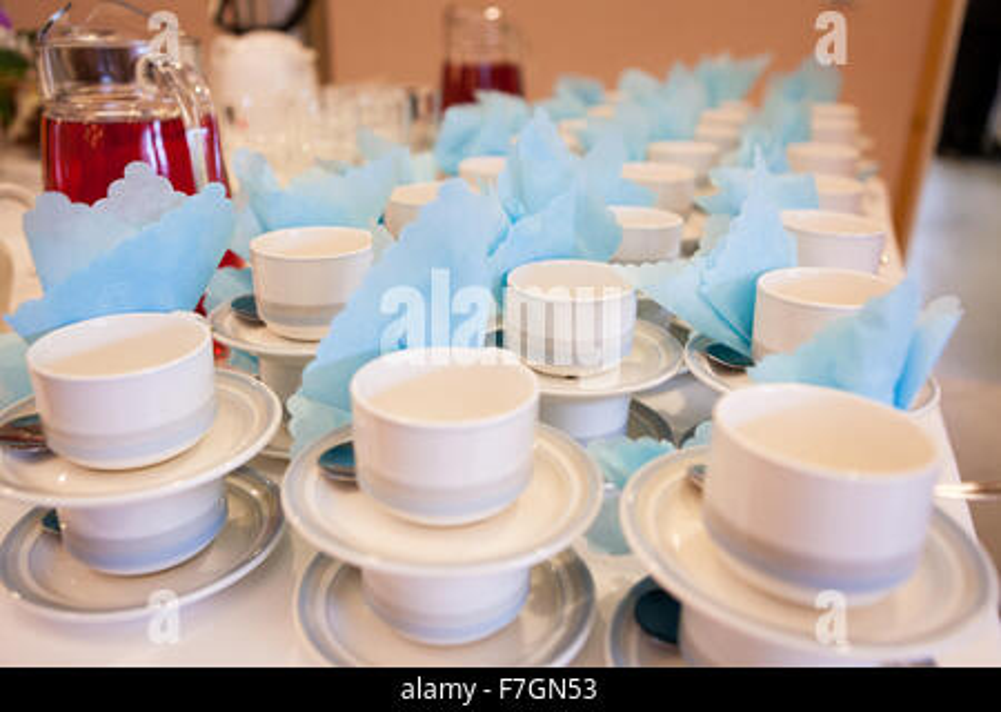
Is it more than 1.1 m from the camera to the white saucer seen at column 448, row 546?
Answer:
Nope.
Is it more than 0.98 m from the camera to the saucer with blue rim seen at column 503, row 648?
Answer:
Nope.
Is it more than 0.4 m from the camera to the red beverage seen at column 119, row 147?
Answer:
Yep.
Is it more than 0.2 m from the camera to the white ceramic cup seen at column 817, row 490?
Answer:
Yep.
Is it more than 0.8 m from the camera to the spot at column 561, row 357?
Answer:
Nope.
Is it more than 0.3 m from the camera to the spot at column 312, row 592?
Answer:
Yep.
